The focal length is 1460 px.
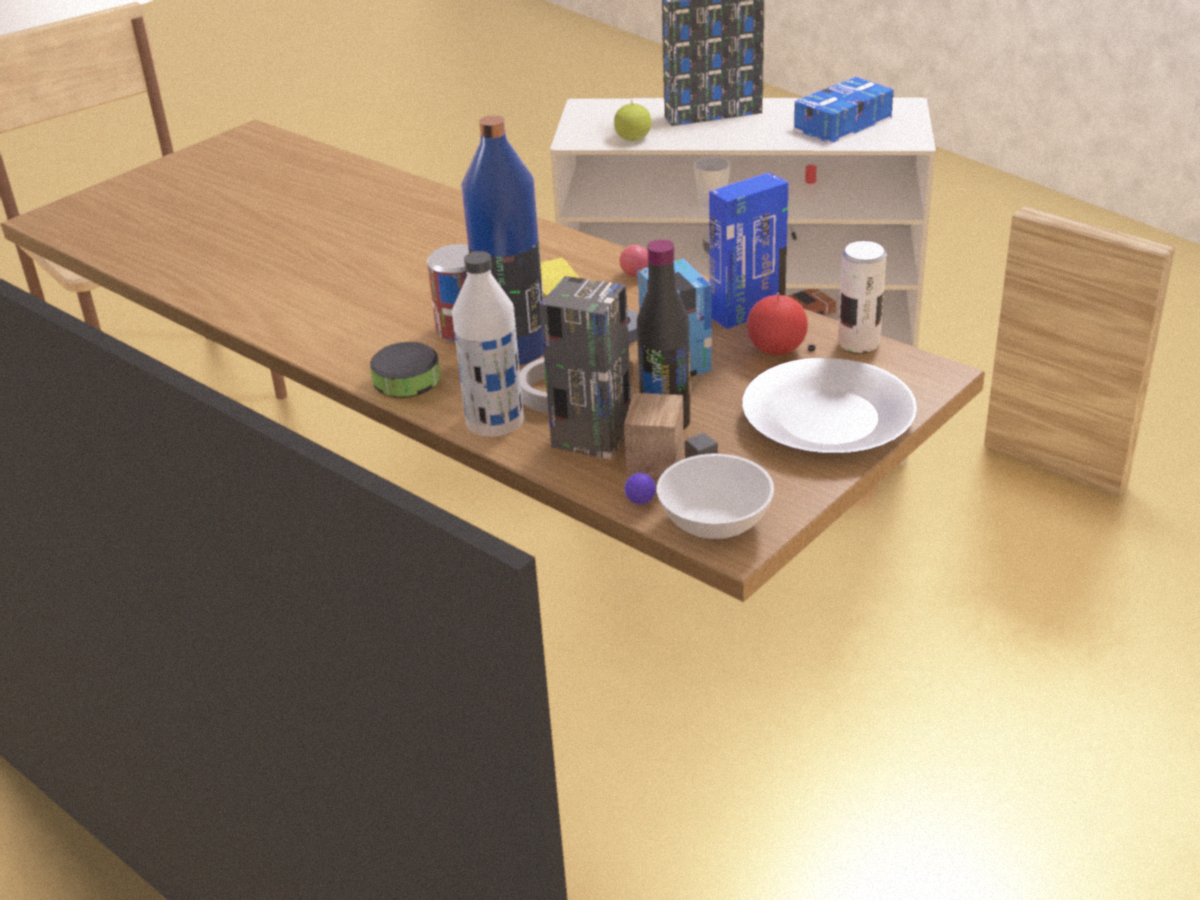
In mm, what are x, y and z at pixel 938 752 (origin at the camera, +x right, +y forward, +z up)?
(566, 2439, -506)

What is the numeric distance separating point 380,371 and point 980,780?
1246 millimetres

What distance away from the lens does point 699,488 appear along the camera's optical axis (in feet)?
5.232

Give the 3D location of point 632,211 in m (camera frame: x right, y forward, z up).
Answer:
(0.064, 2.871, 0.469)

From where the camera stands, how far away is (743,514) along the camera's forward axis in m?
1.569

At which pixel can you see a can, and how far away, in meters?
(405,369), 1.789 meters

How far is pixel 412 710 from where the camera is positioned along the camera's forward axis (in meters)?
1.394

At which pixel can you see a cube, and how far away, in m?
[700, 446], 1.638 m

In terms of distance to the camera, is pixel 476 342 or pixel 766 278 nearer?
pixel 476 342

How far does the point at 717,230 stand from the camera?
1838 millimetres

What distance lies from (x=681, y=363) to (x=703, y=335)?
13.3cm

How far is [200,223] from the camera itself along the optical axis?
2.238 m

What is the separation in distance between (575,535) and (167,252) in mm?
1101

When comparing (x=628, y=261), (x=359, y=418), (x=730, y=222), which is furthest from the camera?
(x=359, y=418)

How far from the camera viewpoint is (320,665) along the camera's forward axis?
58.45 inches

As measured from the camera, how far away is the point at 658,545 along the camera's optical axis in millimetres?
1550

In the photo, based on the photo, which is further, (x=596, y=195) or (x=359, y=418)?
(x=359, y=418)

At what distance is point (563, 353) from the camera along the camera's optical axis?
1.613 meters

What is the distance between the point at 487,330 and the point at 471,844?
560 millimetres
